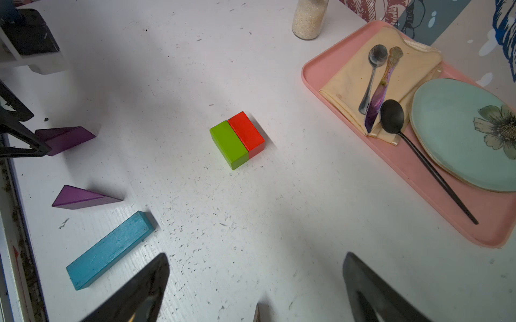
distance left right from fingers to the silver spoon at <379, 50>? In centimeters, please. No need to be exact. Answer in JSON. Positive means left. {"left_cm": -24}
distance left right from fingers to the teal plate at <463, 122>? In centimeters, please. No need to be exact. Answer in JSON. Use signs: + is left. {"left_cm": -36}
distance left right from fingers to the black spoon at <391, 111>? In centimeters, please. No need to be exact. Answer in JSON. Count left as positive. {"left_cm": -22}
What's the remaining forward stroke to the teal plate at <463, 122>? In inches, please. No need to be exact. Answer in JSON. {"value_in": 10}
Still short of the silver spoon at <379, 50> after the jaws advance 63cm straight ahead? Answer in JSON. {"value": false}
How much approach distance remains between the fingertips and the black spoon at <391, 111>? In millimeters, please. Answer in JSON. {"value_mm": 245}
